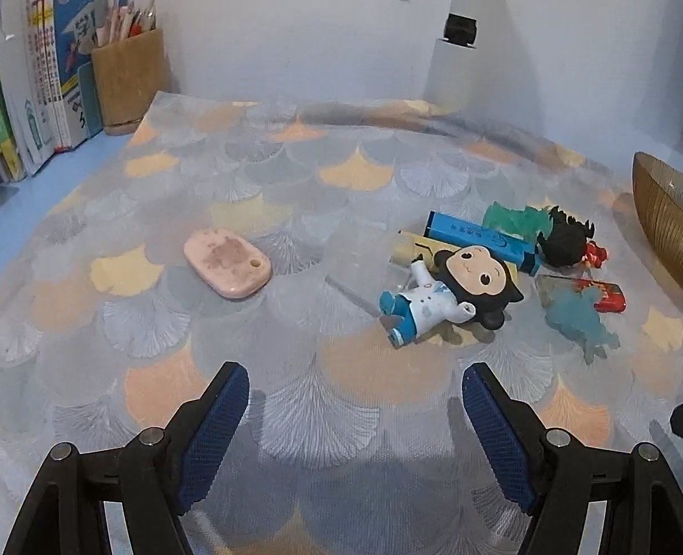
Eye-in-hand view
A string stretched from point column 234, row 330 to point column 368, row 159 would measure 18 cm.
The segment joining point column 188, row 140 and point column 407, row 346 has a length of 29 cm.
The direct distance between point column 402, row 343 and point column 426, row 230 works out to 8 cm.
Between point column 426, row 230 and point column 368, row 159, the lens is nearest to point column 426, row 230.
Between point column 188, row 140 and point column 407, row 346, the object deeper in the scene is point column 188, row 140.
